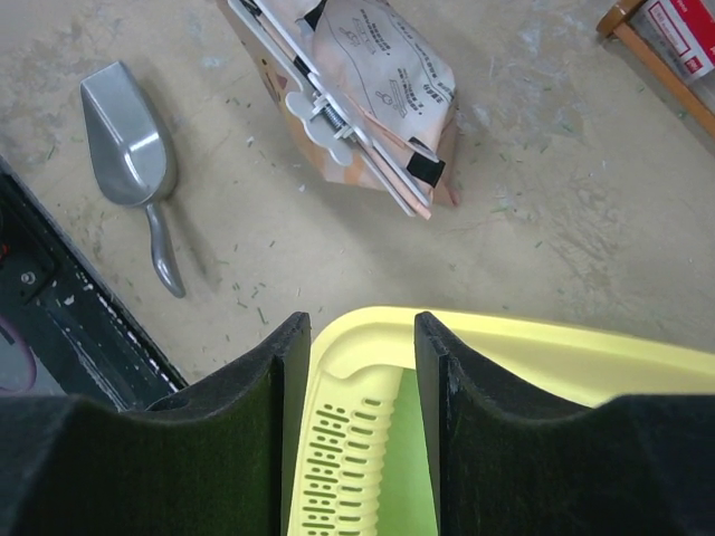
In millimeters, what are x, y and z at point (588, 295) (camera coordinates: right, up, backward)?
(188, -18, -368)

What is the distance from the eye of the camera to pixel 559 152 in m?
0.365

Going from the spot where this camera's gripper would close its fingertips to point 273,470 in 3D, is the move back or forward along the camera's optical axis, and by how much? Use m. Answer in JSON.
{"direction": "back", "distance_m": 0.060}

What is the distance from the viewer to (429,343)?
11.3cm

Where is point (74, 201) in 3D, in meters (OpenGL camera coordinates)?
(-0.317, 0.079, -0.473)

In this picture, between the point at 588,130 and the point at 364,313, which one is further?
the point at 588,130

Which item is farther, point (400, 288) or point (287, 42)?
point (400, 288)

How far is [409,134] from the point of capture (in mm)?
271

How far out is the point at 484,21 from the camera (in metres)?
0.370

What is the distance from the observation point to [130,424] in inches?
1.65

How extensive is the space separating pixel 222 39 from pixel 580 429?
47.9 cm

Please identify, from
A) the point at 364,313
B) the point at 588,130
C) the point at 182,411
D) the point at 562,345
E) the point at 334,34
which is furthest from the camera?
the point at 588,130

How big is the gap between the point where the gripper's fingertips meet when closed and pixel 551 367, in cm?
16.4

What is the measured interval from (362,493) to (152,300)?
0.952 feet

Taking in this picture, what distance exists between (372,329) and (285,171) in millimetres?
190

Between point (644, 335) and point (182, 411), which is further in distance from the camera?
point (644, 335)

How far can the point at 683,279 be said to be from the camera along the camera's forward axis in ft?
1.152

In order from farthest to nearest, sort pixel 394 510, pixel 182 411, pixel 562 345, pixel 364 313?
1. pixel 394 510
2. pixel 364 313
3. pixel 562 345
4. pixel 182 411

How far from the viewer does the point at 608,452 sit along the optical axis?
0.037m

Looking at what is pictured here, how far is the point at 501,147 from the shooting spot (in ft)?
1.229

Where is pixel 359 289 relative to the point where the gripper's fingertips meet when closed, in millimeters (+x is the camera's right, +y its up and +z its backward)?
(-4, 1, -261)

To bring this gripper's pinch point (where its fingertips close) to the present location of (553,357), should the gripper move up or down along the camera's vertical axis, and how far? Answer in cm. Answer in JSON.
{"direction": "down", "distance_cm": 3.7}

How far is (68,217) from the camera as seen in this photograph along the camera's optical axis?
0.476 m

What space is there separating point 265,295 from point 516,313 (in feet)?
0.773

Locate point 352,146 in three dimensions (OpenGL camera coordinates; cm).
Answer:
(-0.7, 6.9, -23.8)

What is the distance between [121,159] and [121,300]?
5.86 inches

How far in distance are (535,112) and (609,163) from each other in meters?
0.074
